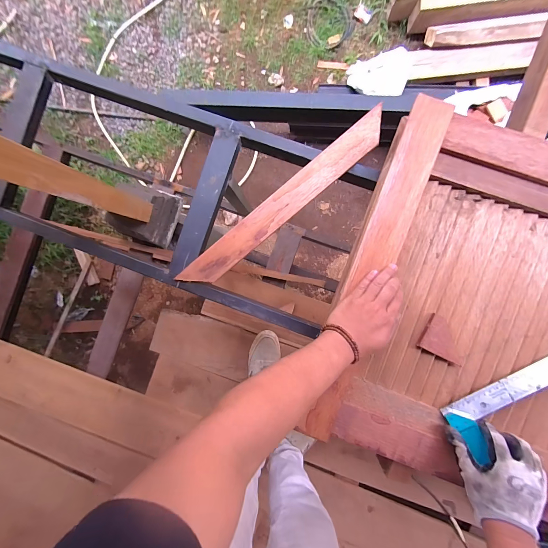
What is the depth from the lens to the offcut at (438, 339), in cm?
47.4
